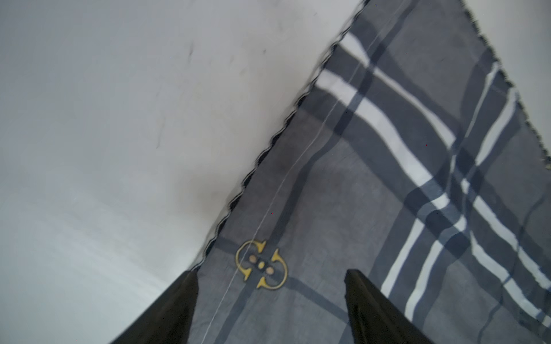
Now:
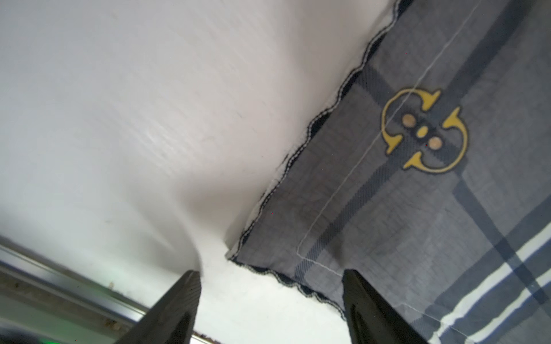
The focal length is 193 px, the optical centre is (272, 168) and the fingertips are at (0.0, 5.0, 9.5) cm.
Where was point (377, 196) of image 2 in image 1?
[246, 309]
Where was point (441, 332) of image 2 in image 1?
out of view
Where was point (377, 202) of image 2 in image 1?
[247, 313]
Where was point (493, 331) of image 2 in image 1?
out of view
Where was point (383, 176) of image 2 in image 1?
[246, 294]
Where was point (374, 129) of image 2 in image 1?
[232, 268]
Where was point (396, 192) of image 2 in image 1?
[256, 305]
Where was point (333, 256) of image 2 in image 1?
out of view
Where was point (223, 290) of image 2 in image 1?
out of view
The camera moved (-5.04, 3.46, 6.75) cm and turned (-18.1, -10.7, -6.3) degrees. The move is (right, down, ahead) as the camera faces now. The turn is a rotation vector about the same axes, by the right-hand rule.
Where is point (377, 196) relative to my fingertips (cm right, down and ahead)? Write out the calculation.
Match in image 1: (246, 309)
Lens distortion: small
Corrected for the turn = (246, 309) rotated by (18.1, 10.7, 6.3) degrees = (274, 229)
Disparity in x = 274 - 377 = -103 px
Pixels from centre = 274 - 272 = 2 px
Depth = (focal length * move right - pixels from centre * move ahead) / disparity = (193 * (-5.04) - 2 * 6.75) / (-103) = (-972.72 - 13.5) / (-103) = -986.22 / (-103) = 9.6 cm
Right of the camera = (x - centre x) * depth / focal length = (377 - 272) * 9.6 / 193 = 5.2 cm
Down from the camera = (y - centre y) * depth / focal length = (196 - 168) * 9.6 / 193 = 1.4 cm
From the fingertips = (right, down, depth) - fingertips = (5.2, 1.4, 9.6) - (0.0, 5.0, 9.5) = (5.2, -3.6, 0.1) cm
If I closed now, would that point be between the fingertips? no
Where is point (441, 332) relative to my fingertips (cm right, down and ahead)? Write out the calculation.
Match in image 1: out of view, so can't triangulate
Depth ~ 13.5 cm
Right of the camera ~ 11.9 cm
Down from the camera ~ 10.8 cm
From the fingertips = (right, down, depth) - fingertips = (11.9, 10.8, 13.5) - (0.0, 5.0, 9.5) = (11.9, 5.8, 4.0) cm
If I closed now, would that point be between the fingertips? no
